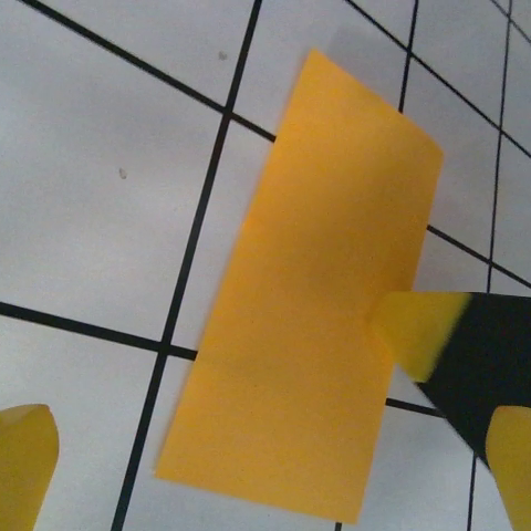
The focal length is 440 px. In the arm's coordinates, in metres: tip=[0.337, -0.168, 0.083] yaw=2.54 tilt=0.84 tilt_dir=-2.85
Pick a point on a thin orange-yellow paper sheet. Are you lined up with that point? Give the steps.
Thin orange-yellow paper sheet: pixel (278, 419)
Where the gripper would land, going straight down: (148, 391)
Gap right in the picture ~ 0.055 m
Gap up in the picture ~ -0.015 m
Picture right, in the arm's axes = (cos(yaw), sin(yaw)) = (cos(2.54), sin(2.54)) = (-0.824, 0.566)
Picture up, in the arm's axes = (-sin(yaw), cos(yaw)) = (-0.566, -0.824)
Move = gap right * picture right + gap up * picture up = 0.055 * (-0.824, 0.566) + (-0.015) * (-0.566, -0.824) = (-0.037, 0.043) m
Goal = tip + move = (0.337, -0.168) + (-0.037, 0.043) = (0.300, -0.125) m
Distance to move = sqrt((-0.037)**2 + 0.043**2) = 0.057 m
Lined up (within 0.02 m)? 0.057 >= 0.02, so no
